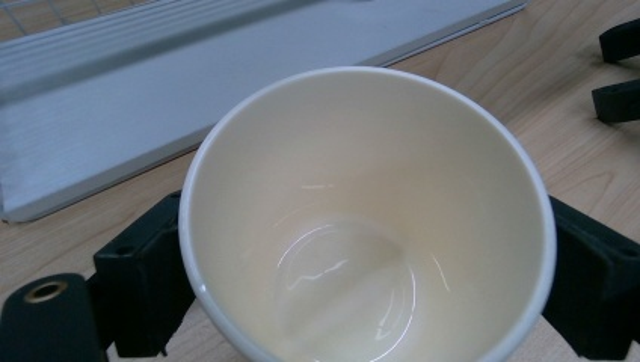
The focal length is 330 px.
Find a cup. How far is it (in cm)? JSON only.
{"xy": [363, 211], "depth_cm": 12.0}
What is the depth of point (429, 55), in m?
0.250
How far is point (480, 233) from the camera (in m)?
0.086
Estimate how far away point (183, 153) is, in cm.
19.1
